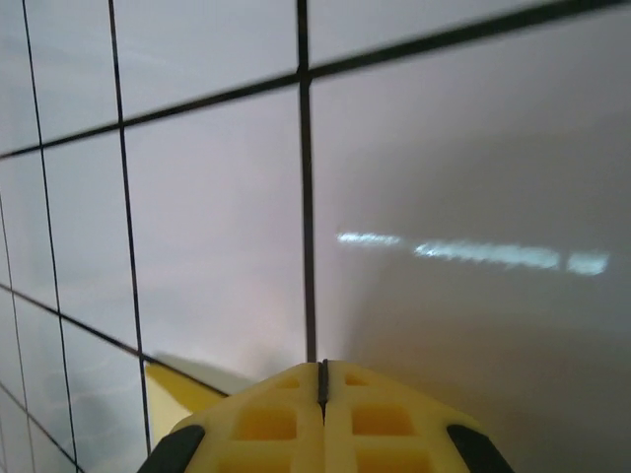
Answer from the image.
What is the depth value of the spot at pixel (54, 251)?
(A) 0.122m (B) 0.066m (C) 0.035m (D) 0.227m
D
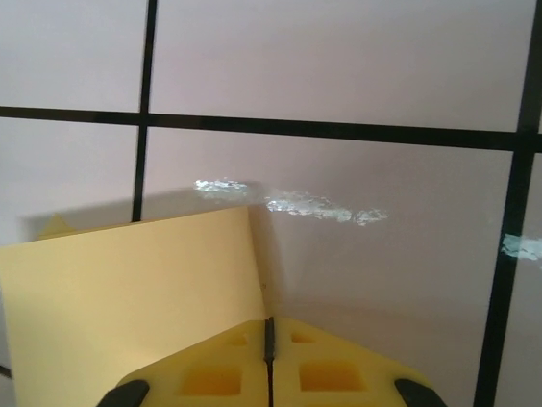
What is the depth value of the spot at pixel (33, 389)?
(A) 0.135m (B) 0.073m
A
